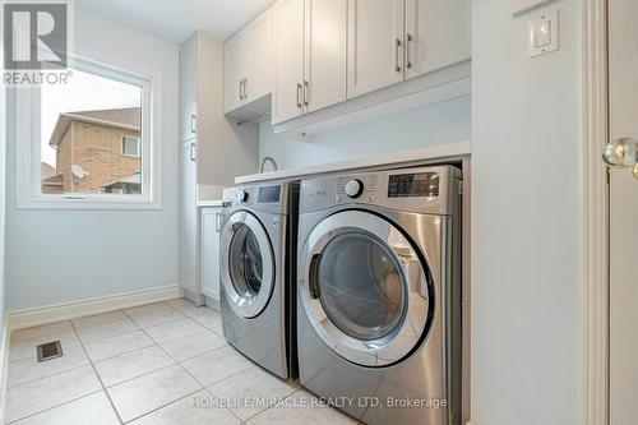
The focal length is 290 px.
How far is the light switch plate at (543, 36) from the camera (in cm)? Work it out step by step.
Endpoints: (543, 12), (543, 54)
Actual size ~ 11.1 cm
Size in pixels = 54 - 12 = 42 px
Depth = focal length * actual size / size in pixels = 290 * 11.1 / 42 = 76.6 cm
